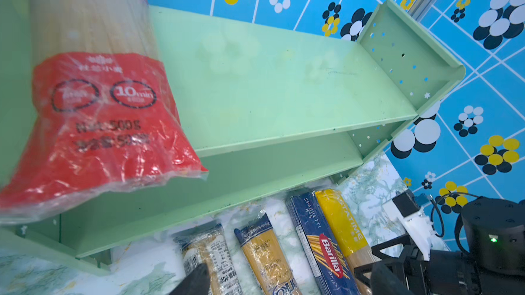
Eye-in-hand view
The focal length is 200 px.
### Which way should the red-ended bag at (108,141) slide to reach the farther side edge of the photo, left or right?
right

### If the gripper moved sideways into the dark blue Barilla pack, which side of the gripper, left or right, would trail behind the contact, as the camera sees it?
left

### Would a rule saying the gripper must be to the right of the dark blue Barilla pack, in the camera's view, be satisfied?
no

